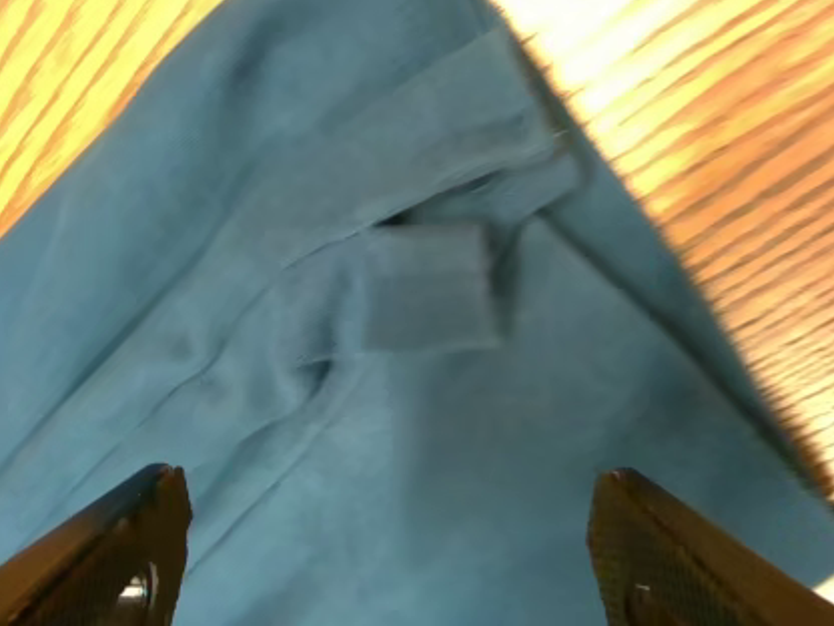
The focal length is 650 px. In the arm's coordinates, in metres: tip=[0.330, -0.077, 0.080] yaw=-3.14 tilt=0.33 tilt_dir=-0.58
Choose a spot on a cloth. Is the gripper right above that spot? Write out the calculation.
Cloth: at (337, 297)
Going straight down, the gripper lands at: (471, 328)
Gap right in the image ≈ -0.035 m
Gap up in the image ≈ 0.005 m
Image right, in the arm's axes = (cos(yaw), sin(yaw)) = (cos(-3.14), sin(-3.14)) = (-1.000, -0.002)
Image up, in the arm's axes = (-sin(yaw), cos(yaw)) = (0.002, -1.000)
Move = gap right · image right + gap up · image up = -0.035 · (-1.000, -0.002) + 0.005 · (0.002, -1.000) = (0.035, -0.005) m
Target = tip + move = (0.330, -0.077) + (0.035, -0.005) = (0.365, -0.082) m
Distance to move = √(0.035² + (-0.005)²) = 0.035 m
Lined up (within 0.02 m)? 0.035 ≥ 0.02, so no
